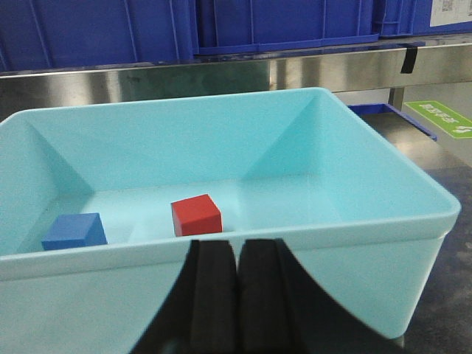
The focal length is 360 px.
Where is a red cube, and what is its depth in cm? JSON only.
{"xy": [195, 215], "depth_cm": 30.0}
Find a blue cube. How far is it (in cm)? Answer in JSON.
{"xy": [74, 231], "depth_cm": 28.8}
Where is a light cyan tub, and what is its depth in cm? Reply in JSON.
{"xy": [383, 221], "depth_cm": 18.9}
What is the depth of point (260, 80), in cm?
55.5
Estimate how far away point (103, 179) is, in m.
0.408
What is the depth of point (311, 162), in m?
0.419
